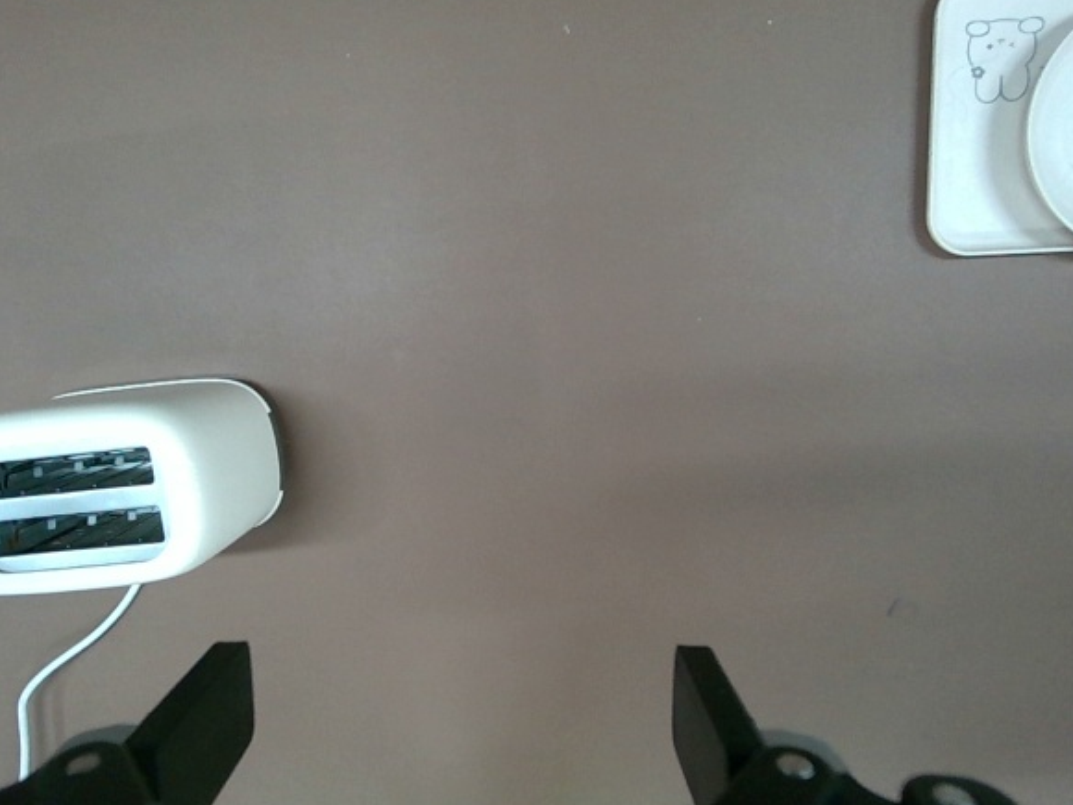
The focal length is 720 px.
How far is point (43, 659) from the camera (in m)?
0.676
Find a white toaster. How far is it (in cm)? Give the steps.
Pixel: (93, 495)
Edge pixels: (83, 401), (103, 587)
Size in the image = √((103 − 83)² + (587 − 401)²) = 187 px
Actual size ≈ 13.0 cm
Depth = focal length × actual size ÷ size in the image = 720 × 13.0 ÷ 187 = 50.1 cm
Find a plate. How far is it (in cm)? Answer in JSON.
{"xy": [1068, 134], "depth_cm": 57.8}
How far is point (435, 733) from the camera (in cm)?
67.3
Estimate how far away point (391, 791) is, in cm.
68.4
